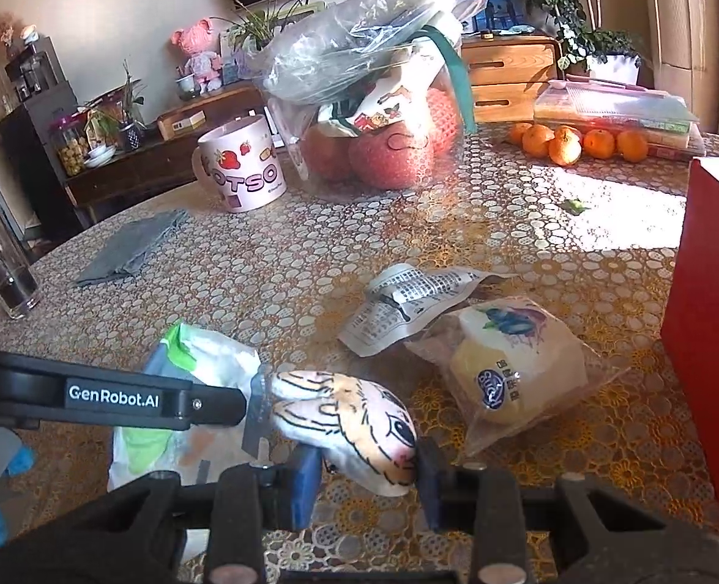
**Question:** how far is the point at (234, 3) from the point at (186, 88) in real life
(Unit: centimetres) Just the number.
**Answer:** 47.0

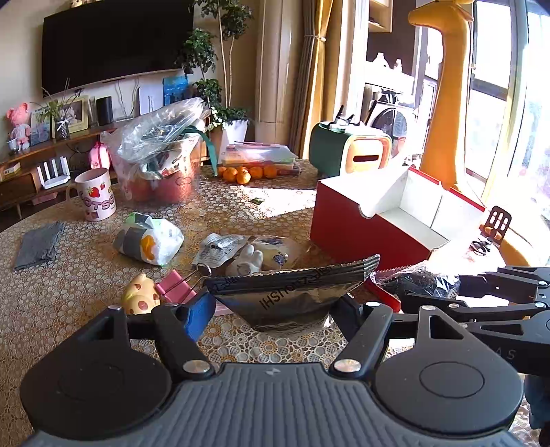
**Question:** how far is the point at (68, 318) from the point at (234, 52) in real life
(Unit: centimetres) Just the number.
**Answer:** 193.2

